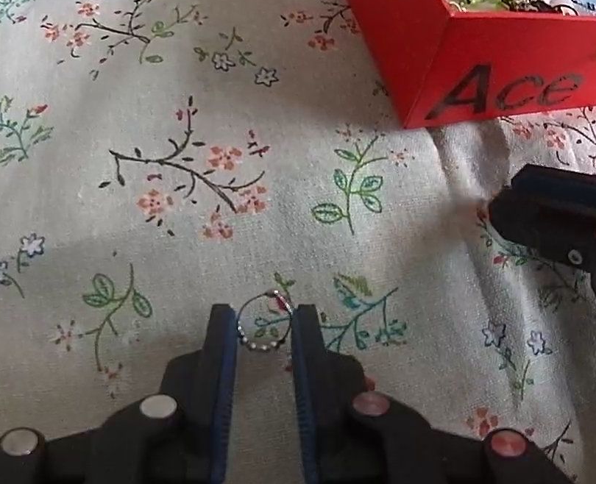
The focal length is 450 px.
The distance between the lens and the red box at column 531, row 67 is 135 mm.
Of pixel column 574, row 24 and pixel column 492, row 153, the one nearer the lens is pixel column 574, row 24.
The camera is separated from pixel column 48, row 137 by 149 mm.
The depth of pixel column 238, row 62 is 167 mm.
The estimated depth of pixel column 537, row 270 from the camera is 148 mm.
As far as I can tell, pixel column 278, row 296 is 138 mm from the camera.
